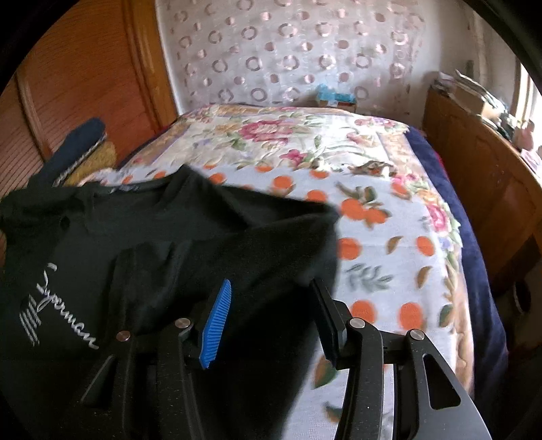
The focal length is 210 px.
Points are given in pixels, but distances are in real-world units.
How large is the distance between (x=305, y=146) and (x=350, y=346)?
2.537ft

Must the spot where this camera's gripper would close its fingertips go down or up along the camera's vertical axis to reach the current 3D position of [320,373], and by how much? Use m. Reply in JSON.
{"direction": "down", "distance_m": 0.053}

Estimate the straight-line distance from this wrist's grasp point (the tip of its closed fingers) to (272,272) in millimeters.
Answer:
12

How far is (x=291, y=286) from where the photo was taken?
0.126 metres

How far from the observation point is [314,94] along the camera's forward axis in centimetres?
154.3

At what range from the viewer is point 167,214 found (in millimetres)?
192

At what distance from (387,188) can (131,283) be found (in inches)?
10.26

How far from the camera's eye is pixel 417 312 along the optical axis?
12.1 centimetres

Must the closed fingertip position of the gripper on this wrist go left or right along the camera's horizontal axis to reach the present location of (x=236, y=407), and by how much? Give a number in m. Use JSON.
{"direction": "left", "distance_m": 0.020}

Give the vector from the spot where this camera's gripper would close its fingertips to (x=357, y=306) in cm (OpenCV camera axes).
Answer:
(5.6, 1.4, 0.3)

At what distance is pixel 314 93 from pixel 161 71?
4.729ft

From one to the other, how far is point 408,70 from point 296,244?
1960 mm

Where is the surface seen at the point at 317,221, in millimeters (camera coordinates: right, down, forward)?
(32, -7, 153)

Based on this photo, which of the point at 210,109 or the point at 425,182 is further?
the point at 210,109

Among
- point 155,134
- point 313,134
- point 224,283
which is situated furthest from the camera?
point 155,134

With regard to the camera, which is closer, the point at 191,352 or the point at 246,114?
the point at 191,352

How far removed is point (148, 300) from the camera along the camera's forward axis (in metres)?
0.121

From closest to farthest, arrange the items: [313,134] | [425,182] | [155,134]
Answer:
1. [425,182]
2. [313,134]
3. [155,134]

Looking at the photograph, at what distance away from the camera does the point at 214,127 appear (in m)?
0.985

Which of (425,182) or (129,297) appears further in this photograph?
(425,182)

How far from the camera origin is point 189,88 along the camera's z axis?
1648mm

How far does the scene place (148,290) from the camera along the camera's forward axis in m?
0.127

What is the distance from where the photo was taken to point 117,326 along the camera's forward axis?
0.104 metres

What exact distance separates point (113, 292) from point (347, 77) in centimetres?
193.5

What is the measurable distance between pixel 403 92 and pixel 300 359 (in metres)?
2.006

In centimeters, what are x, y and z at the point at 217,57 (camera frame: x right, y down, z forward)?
(-48.8, -153.3, 139.5)

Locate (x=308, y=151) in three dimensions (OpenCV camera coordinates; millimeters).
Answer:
(125, -280, 722)
